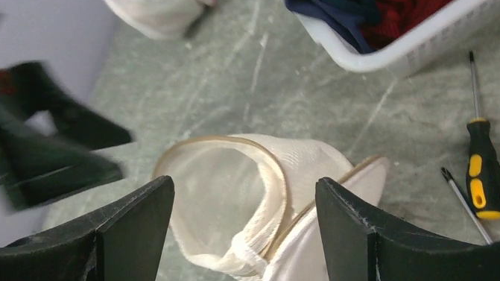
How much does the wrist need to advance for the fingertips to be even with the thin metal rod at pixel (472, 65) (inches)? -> 6.8 in in the pointing direction.
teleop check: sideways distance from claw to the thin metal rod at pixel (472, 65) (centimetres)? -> Just about 21.1 cm right.
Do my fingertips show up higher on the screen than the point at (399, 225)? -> Yes.
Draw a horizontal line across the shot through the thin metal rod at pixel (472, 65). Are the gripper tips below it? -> Yes.
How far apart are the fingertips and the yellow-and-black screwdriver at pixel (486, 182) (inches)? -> Close to 8.4 in.
